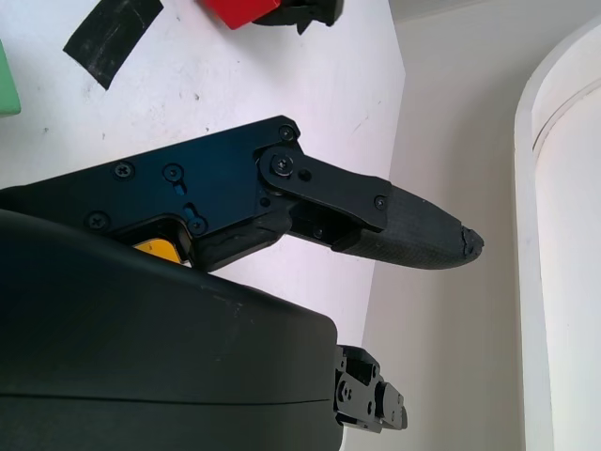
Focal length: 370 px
**Question:** Depth estimate for the white table seen at (310,85), please. In millimeters, please.
**Answer:** 482

**Question:** 1700 millimeters — is the spot at (485,331) closer than that to the camera?
**Answer:** Yep.

**Question:** Is the spot at (439,68) nearer the camera than the spot at (104,46), or is it the reverse?
**Answer:** spot at (104,46)

**Question:** Need the closer of the spot at (584,163) and the spot at (180,82) to the camera.
**Answer:** spot at (180,82)

